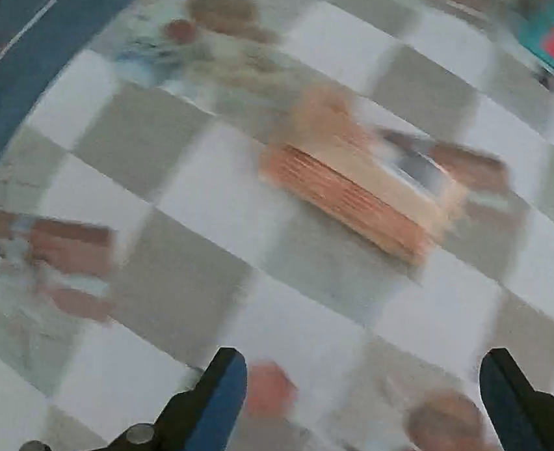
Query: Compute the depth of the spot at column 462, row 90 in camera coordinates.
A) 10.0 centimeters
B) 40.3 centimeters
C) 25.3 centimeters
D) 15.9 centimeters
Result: C
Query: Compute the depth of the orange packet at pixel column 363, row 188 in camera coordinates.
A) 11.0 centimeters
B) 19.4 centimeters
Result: B
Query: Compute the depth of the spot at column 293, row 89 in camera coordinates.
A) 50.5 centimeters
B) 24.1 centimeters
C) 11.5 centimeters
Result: B
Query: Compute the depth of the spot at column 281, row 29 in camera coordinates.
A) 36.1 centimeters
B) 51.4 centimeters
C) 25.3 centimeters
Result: C
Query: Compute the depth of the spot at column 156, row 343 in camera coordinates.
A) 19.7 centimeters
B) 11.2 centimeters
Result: A
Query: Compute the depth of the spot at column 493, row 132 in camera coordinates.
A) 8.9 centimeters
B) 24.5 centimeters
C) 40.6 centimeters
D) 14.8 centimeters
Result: B
